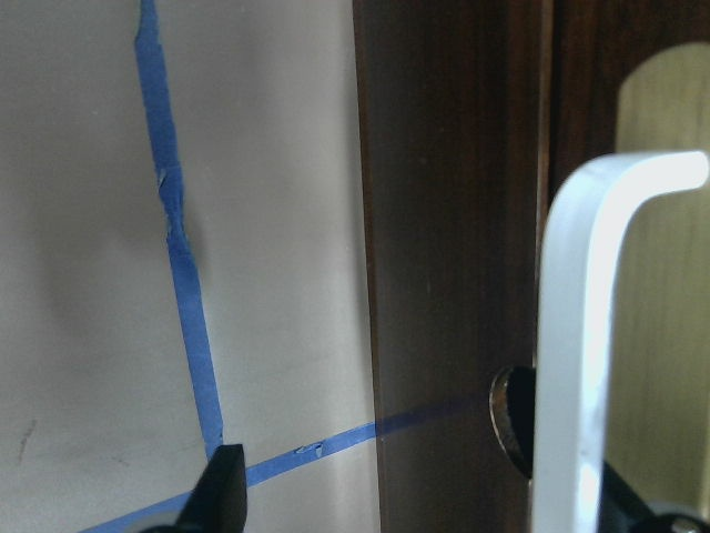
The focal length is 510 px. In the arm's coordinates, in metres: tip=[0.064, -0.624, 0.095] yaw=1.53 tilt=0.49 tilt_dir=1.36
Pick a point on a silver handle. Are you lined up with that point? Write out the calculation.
Silver handle: pixel (571, 333)
Spot straight below the gripper: (290, 355)
Gap right in the image ~ 0.006 m
Gap up in the image ~ 0.054 m
Image right, in the arm's axes = (cos(yaw), sin(yaw)) = (cos(1.53), sin(1.53)) = (0.041, 0.999)
Image up, in the arm's axes = (-sin(yaw), cos(yaw)) = (-0.999, 0.041)
Move = gap right * image right + gap up * image up = 0.006 * (0.041, 0.999) + 0.054 * (-0.999, 0.041) = (-0.054, 0.008) m
Goal = tip + move = (0.064, -0.624) + (-0.054, 0.008) = (0.010, -0.616) m
Distance to move = sqrt((-0.054)**2 + 0.008**2) = 0.055 m
Lined up (within 0.02 m)? 0.055 >= 0.02, so no
